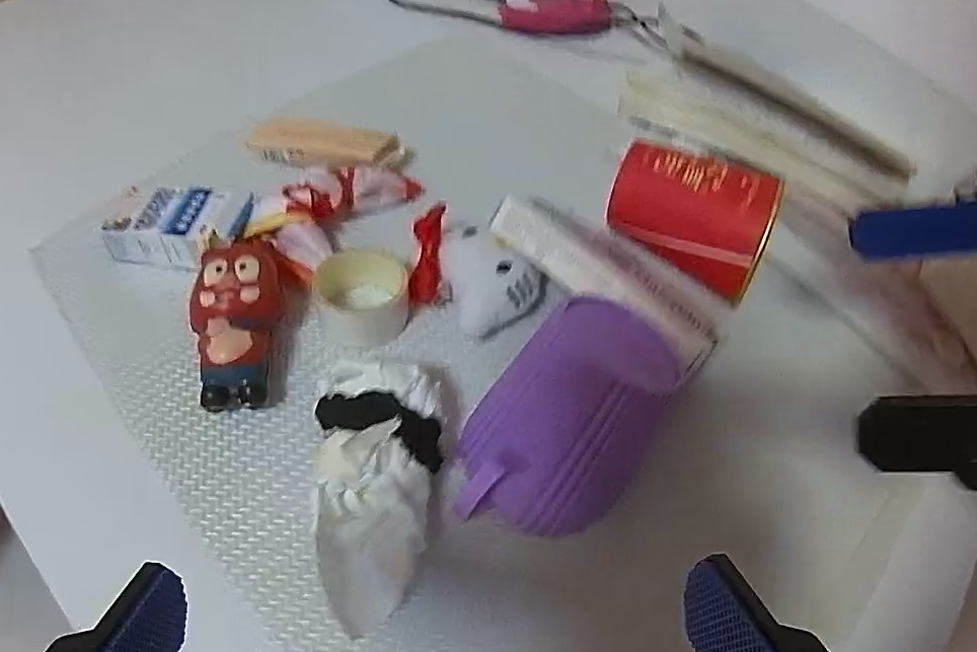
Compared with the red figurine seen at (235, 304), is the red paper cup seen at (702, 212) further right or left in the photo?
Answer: Right.
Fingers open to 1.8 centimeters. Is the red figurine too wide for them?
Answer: Yes.
